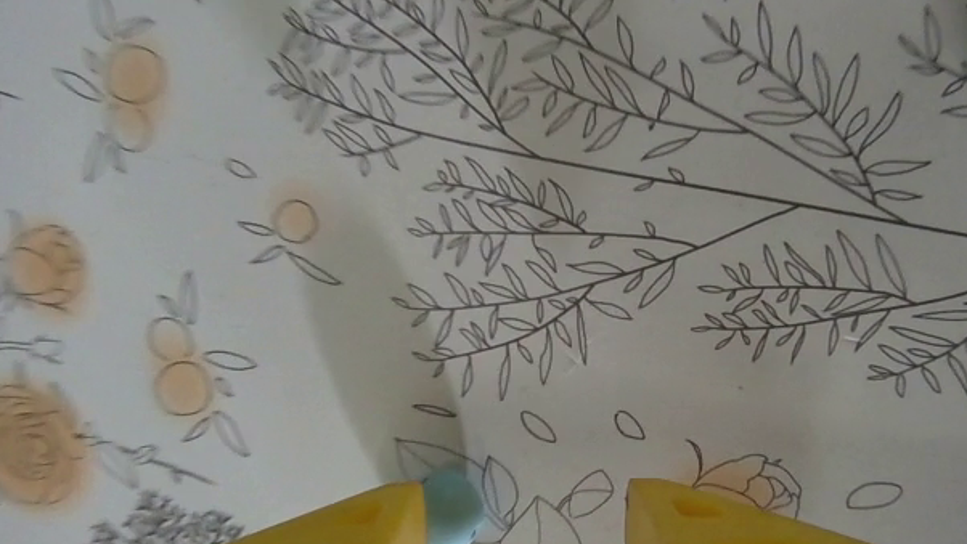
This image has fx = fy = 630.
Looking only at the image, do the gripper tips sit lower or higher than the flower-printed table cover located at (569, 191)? lower
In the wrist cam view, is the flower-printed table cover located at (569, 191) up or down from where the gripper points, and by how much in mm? up 40 mm
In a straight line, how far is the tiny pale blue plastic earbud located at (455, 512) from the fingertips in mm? approx. 20 mm
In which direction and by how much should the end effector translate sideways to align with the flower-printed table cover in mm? right 7 mm
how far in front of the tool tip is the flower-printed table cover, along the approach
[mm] approx. 30 mm
